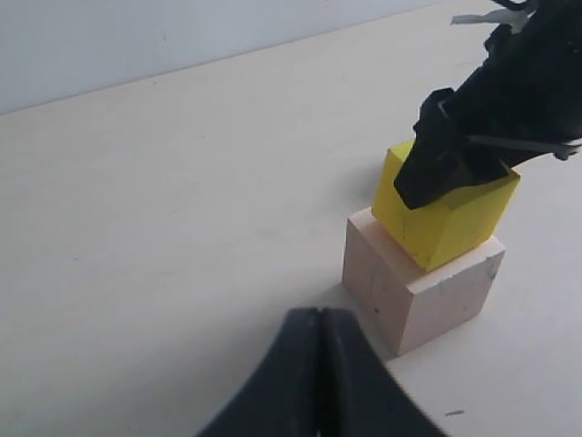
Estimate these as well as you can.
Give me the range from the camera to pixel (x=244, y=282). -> Approximately 46.9 centimeters.
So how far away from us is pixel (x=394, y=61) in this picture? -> Close to 69.6 centimeters.
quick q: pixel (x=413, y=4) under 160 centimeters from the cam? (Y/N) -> Y
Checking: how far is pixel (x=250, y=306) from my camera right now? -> 45.3 centimeters.
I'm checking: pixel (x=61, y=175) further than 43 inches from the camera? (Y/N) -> N
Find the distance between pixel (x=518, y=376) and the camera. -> About 41.2 centimeters from the camera.
